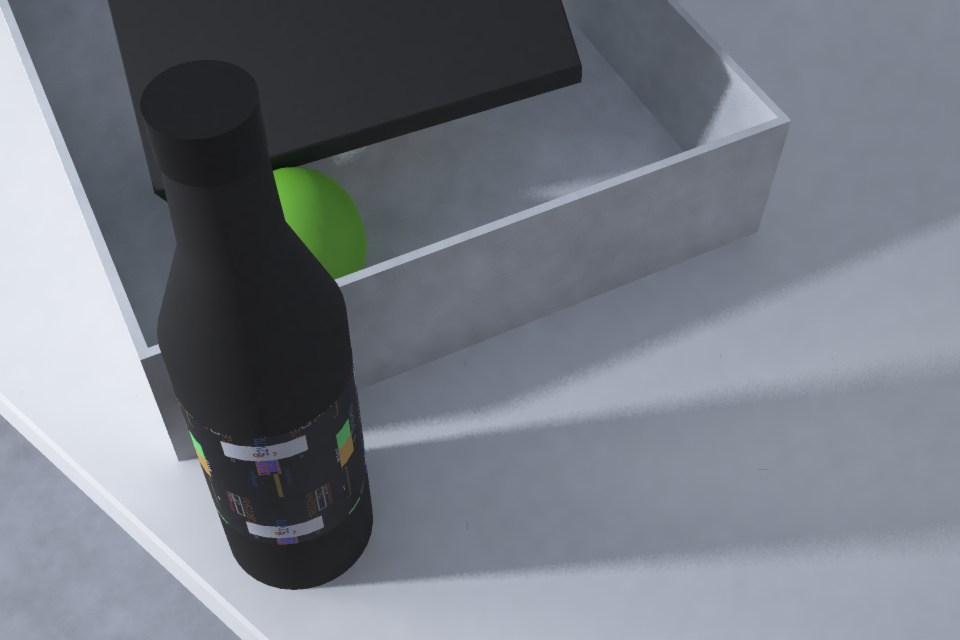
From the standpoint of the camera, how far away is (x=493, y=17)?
511mm

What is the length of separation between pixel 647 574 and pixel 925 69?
361 mm

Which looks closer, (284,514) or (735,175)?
(284,514)

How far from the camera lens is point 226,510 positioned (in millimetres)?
422

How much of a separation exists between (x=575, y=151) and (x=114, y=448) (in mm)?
276

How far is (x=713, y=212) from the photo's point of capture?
0.547m

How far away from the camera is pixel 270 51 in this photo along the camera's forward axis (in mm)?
517

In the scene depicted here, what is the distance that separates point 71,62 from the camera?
647 millimetres

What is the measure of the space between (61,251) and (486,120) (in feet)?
0.748

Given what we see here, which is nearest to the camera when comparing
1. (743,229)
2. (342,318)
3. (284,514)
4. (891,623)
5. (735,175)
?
(342,318)

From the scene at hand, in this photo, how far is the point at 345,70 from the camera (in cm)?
51.3

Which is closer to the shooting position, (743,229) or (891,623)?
(891,623)

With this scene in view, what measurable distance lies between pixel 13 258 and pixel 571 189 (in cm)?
27.8

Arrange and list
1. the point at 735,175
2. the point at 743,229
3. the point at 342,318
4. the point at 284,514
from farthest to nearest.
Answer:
the point at 743,229
the point at 735,175
the point at 284,514
the point at 342,318

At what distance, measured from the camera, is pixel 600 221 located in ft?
1.671

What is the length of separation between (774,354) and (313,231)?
21.8cm

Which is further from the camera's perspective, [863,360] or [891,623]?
[863,360]

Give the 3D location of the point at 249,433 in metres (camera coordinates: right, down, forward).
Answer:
(-0.073, 0.036, 0.367)

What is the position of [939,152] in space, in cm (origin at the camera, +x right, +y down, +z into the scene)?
(24.5, -8.9, 61.6)

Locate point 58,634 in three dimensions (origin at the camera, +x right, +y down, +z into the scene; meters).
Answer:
(-0.469, 0.350, 1.287)

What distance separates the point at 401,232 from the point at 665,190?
0.135 meters

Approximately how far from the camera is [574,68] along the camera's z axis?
1.660ft

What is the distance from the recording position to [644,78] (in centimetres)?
62.1
